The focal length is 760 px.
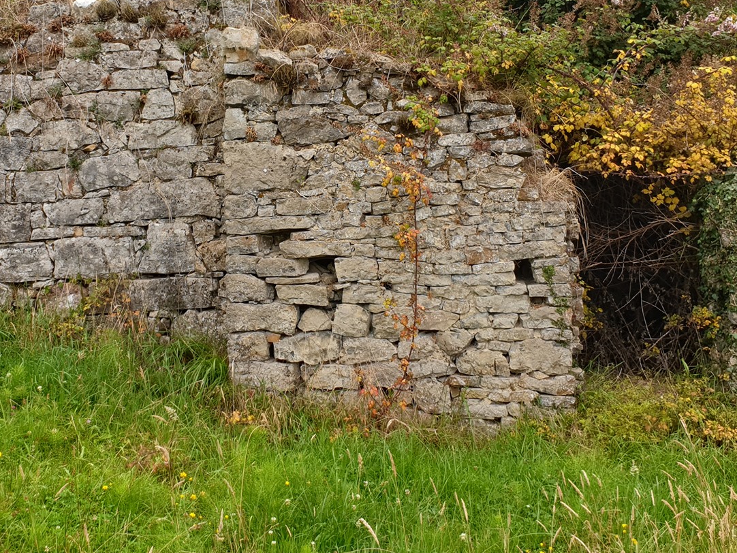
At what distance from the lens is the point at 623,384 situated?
6.22 meters

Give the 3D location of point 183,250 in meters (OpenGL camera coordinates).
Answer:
(-1.62, 0.22, -6.49)

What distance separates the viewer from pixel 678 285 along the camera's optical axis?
7.00 metres

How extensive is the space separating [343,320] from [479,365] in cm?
103

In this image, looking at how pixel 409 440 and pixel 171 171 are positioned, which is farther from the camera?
pixel 171 171

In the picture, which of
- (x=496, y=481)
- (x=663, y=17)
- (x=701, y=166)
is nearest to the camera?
(x=496, y=481)

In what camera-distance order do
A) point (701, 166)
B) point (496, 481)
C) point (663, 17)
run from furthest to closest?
point (663, 17), point (701, 166), point (496, 481)

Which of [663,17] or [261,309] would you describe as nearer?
[261,309]

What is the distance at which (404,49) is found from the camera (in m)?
5.95

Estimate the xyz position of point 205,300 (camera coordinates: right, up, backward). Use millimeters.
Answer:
(-1425, -210, -6531)

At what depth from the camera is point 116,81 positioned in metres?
6.38

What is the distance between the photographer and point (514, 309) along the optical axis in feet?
19.1

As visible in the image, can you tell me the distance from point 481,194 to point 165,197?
8.76 feet

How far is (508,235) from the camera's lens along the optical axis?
5.80m

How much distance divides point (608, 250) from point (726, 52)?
203 centimetres

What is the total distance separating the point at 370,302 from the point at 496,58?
2.03 metres

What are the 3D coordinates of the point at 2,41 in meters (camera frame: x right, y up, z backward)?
(-3.38, 2.17, -6.46)

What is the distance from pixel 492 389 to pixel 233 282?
6.72 ft

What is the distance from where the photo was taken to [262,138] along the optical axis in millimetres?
5733

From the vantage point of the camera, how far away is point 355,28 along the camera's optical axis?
616 centimetres

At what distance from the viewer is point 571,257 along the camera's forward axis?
600cm

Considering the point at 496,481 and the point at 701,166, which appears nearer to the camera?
the point at 496,481

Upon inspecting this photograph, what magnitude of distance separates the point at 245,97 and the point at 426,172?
1485 mm
